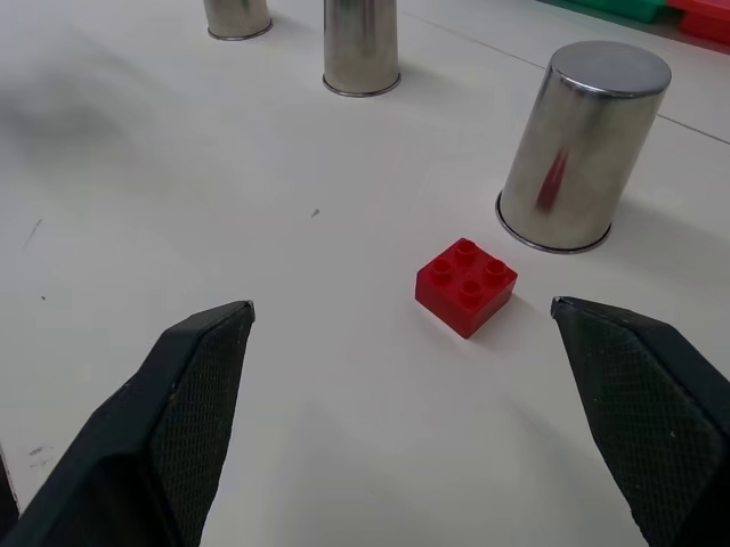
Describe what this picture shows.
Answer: A gripper's two dark fingers reach over a white tabletop where a small red toy brick sits near an upright silver metal cylinder, with two more cylinders farther back.
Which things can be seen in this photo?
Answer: A red toy brick, three shiny metal cylinders, two dark gripper fingers, and some green and red items at the edge of a white surface.
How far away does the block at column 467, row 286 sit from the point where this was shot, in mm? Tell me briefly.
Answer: About 190 millimeters.
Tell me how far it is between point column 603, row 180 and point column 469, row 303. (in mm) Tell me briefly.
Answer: About 86 millimeters.
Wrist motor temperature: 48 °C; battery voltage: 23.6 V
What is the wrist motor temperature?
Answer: The wrist motor temperature is 48 °C.
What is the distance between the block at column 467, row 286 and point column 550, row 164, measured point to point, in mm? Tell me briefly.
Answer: They're about 69 millimeters apart.
